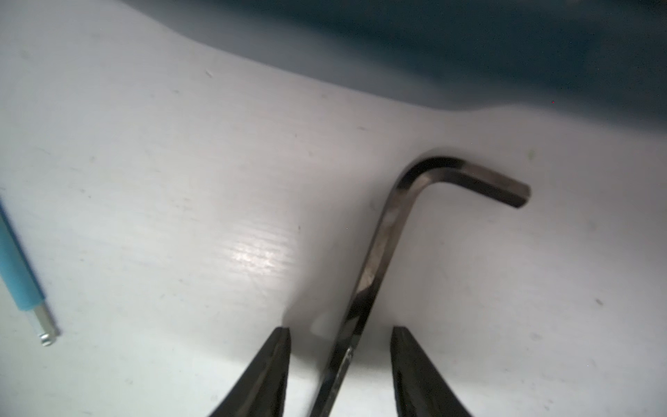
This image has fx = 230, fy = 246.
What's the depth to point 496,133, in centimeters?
8
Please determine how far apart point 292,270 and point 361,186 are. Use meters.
0.04
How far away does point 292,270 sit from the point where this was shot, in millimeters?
92
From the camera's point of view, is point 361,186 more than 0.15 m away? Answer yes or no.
No
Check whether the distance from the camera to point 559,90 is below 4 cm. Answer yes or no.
No
